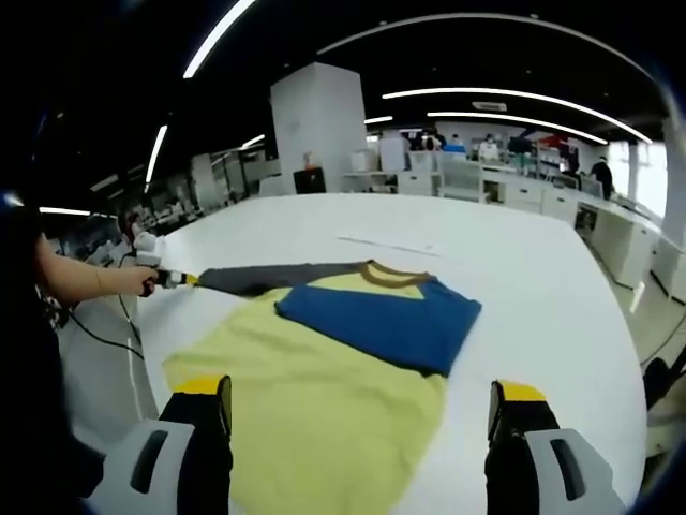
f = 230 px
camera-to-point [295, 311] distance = 1ft
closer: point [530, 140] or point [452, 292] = point [452, 292]
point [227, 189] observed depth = 15ft
